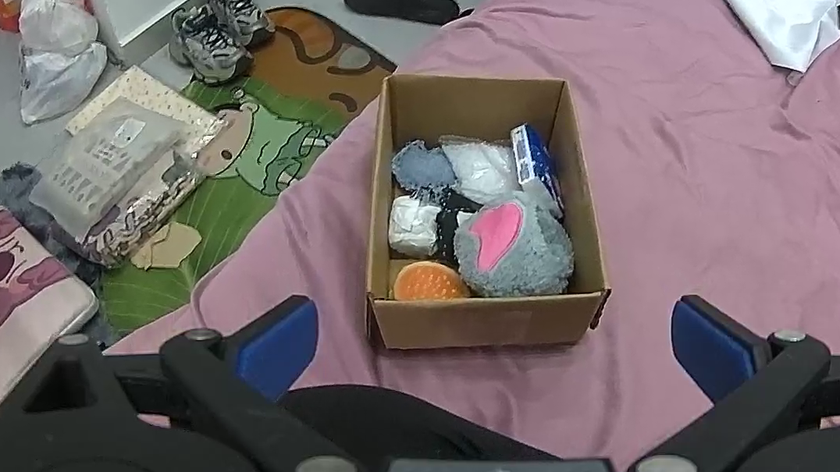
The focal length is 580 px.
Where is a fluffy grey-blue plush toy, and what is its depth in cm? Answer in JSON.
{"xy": [513, 250], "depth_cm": 39.0}
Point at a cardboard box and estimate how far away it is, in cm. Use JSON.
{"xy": [426, 109], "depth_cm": 48.8}
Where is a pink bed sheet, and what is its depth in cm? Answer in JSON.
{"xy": [838, 204], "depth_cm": 52.6}
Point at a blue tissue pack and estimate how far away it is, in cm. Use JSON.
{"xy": [535, 168], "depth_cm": 44.7}
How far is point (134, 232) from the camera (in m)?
0.871
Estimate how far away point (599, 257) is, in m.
0.377
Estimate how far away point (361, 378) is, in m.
0.385
